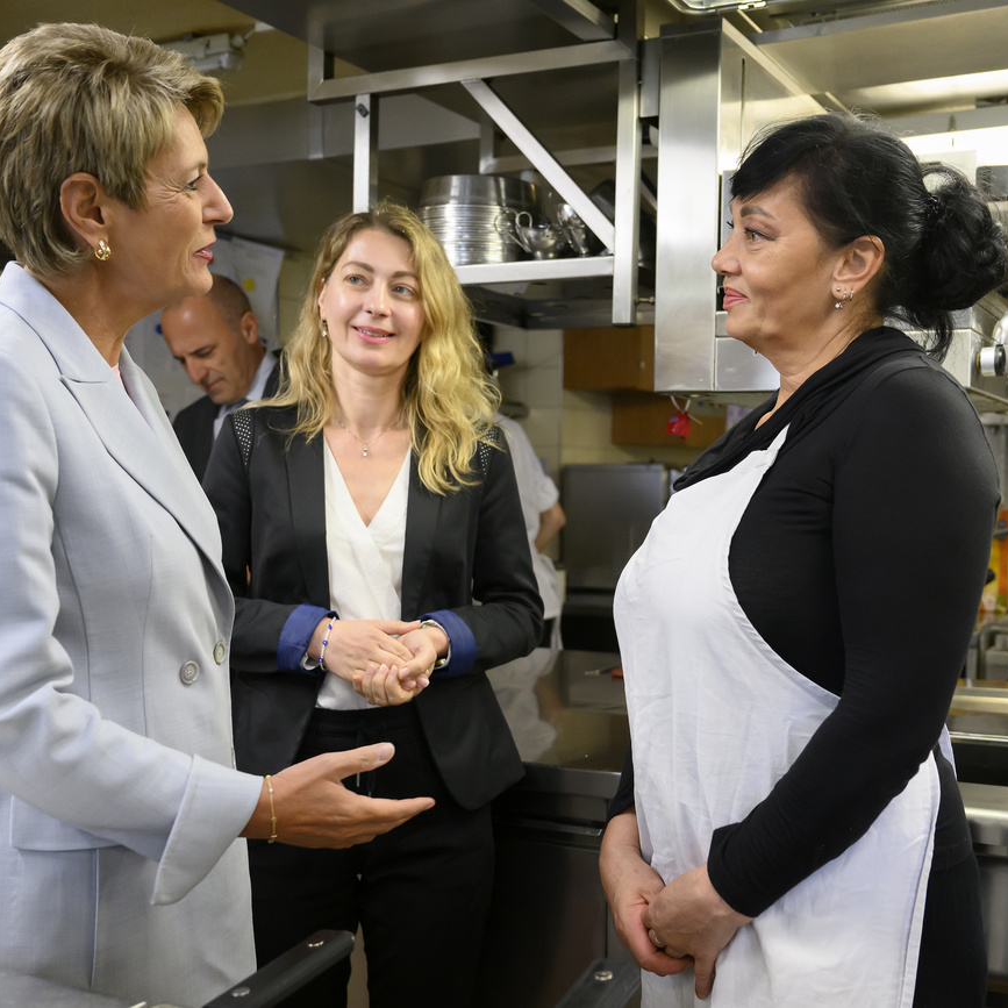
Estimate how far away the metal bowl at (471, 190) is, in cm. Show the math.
Opposite edges: (422, 189), (536, 194)
True size ≈ 22.2 cm
Apparent size = √((536 - 422)² + (194 - 189)²) = 114 px
Focal length ≈ 1170 px
Depth = focal length × true size / apparent size = 1170 × 22.2 / 114 = 227.8 cm
